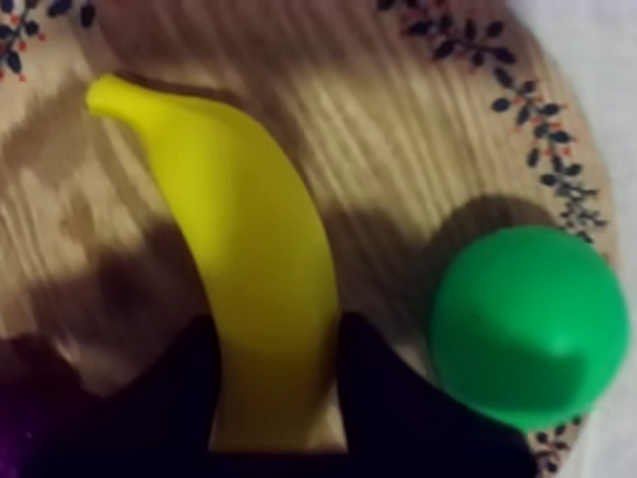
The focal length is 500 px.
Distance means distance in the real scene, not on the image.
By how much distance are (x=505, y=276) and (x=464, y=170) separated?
0.047m

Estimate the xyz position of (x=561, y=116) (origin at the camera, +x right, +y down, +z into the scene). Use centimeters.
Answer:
(8.6, -4.3, 15.6)

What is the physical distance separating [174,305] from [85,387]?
0.149 feet

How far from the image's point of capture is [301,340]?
12.3 cm

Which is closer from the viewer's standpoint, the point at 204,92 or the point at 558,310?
the point at 558,310

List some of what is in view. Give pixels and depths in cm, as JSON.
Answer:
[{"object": "brown board", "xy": [22, 178], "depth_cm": 13.4}, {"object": "banana", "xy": [257, 291], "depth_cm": 11.9}, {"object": "pear", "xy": [528, 324], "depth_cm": 11.9}]

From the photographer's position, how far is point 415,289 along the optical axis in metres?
0.166

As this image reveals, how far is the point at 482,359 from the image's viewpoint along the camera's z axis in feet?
0.413

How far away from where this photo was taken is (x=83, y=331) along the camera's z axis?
148 mm

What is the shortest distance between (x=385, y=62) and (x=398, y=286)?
0.073 m

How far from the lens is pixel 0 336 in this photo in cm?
14.2

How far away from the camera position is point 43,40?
124 millimetres

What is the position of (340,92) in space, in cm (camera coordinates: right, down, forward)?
(0.7, -4.5, 14.6)

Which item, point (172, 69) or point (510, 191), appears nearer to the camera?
point (172, 69)

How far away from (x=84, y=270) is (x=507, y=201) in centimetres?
14.3

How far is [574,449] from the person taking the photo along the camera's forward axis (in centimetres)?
20.3

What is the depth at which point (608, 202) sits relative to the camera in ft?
0.543

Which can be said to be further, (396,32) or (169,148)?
(396,32)
